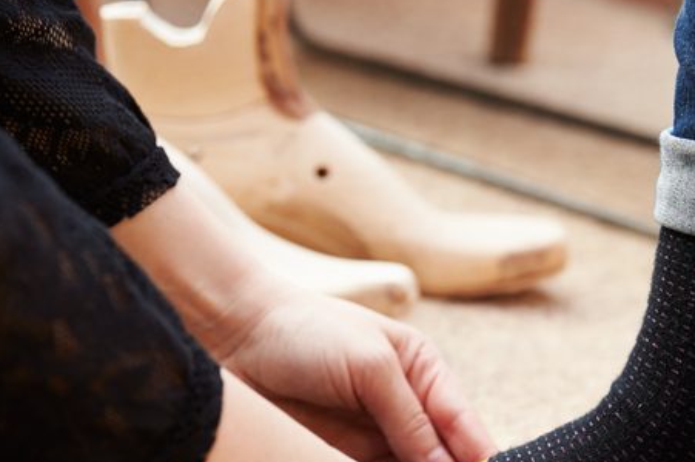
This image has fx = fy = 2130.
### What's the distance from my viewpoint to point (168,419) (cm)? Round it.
Approx. 69 centimetres.

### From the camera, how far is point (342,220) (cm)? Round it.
Approx. 131 centimetres.

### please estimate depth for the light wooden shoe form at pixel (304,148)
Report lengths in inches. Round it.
Approx. 52 inches.

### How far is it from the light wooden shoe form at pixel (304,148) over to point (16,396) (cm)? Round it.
Approx. 67 centimetres.

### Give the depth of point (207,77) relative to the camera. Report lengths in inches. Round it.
Approx. 51 inches.

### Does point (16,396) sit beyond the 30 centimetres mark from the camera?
Yes.

